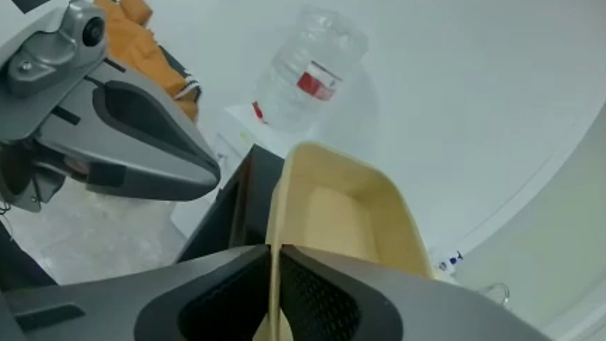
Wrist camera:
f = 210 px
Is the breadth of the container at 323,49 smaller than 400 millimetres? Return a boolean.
true
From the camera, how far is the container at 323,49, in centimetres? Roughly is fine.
It's roughly 63 centimetres from the lens.
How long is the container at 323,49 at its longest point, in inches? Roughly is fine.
It's 18 inches long.
